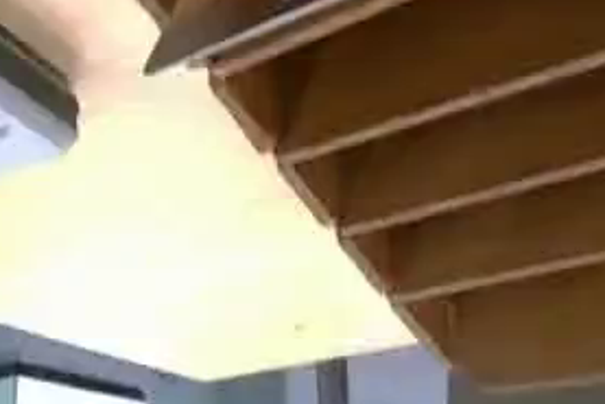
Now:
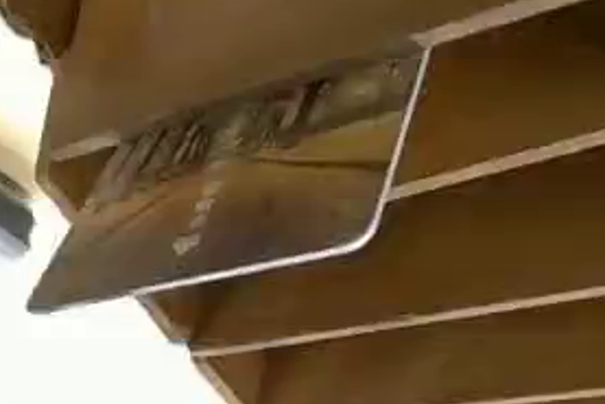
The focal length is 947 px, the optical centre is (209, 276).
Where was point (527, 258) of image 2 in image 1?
[597, 18]
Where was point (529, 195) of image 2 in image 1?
out of view
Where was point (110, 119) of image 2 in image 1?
out of view
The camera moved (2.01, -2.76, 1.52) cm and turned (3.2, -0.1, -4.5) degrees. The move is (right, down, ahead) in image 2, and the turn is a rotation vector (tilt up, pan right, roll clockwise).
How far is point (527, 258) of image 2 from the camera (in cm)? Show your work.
Match in image 1: (597, 18)
Lens distortion: small
Without the rotation = (597, 18) rotated by (-3.2, 0.1, 4.5) degrees = (611, 105)
Shift in y = 105 - 258 = -153 px
Pixels from centre = 105 - 276 = -171 px
Depth = (focal length * move down - pixels from centre * move ahead) / shift = (947 * (-2.76) - (-171) * 1.52) / (-153) = (-2613.72 - (-259.92)) / (-153) = -2353.8 / (-153) = 15.4 cm
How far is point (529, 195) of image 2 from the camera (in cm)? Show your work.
Match in image 1: out of view, so can't triangulate
Depth by eye: about 15.6 cm
